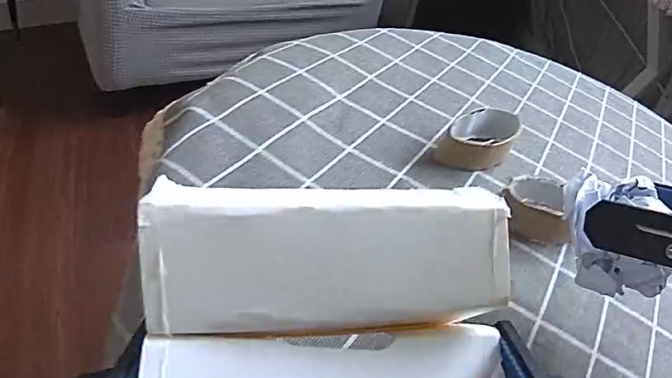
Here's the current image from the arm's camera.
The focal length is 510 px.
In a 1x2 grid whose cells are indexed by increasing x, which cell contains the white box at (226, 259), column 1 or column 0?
Column 0.
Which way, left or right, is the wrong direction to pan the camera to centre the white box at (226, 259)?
Right.
